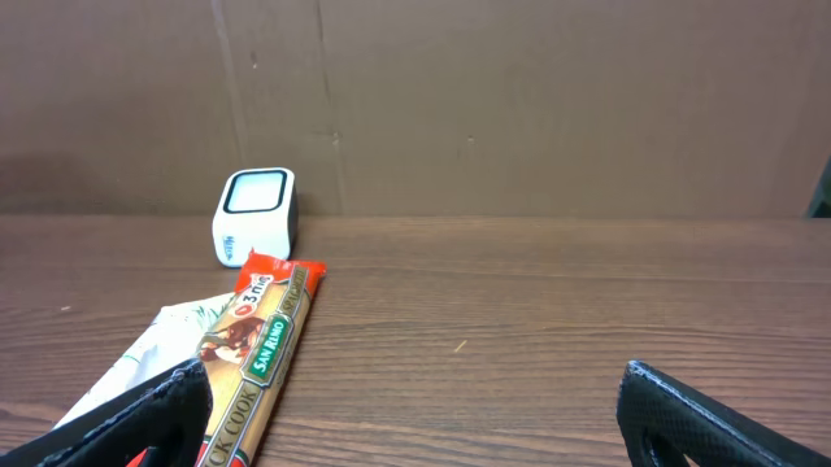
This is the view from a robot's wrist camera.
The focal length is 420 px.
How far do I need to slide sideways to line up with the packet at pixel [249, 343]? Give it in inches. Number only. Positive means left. 5.1
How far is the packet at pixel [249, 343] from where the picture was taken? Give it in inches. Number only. 13.1
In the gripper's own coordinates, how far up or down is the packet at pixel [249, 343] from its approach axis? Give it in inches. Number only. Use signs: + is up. -5.8
